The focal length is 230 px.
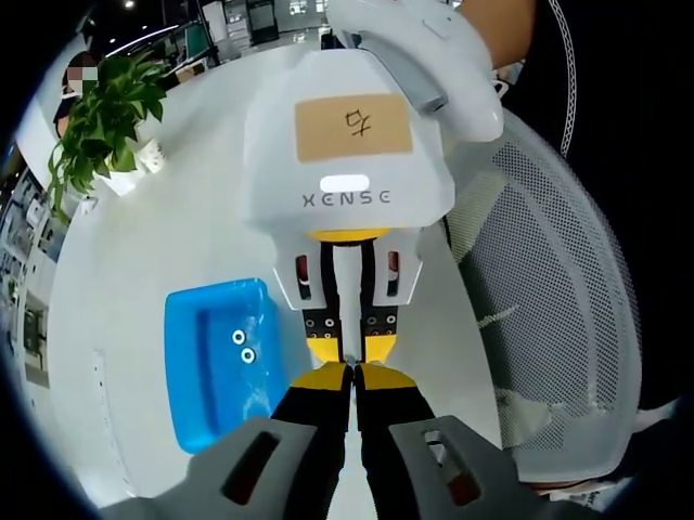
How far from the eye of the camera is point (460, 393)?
18.7cm

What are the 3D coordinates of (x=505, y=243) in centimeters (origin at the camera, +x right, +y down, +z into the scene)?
(18.2, -2.1, 22.6)

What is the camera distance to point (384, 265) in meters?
0.129

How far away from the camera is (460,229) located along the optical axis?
0.285m

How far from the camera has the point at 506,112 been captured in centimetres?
17.0

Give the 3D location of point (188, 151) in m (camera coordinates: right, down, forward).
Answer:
(-0.369, -0.249, 0.376)

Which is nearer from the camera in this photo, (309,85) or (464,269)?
(309,85)

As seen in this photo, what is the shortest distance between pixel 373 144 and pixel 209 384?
26.7cm

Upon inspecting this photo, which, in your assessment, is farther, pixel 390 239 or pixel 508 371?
pixel 508 371

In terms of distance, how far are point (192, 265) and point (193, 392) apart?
16.4 cm

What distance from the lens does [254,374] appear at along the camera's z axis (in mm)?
197

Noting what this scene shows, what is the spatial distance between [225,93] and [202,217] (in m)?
0.587

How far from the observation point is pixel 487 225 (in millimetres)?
250

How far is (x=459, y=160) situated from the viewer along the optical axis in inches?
10.03

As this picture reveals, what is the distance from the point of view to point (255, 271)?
25.0cm

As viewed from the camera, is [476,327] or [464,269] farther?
[464,269]

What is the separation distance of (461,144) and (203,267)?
36.6cm
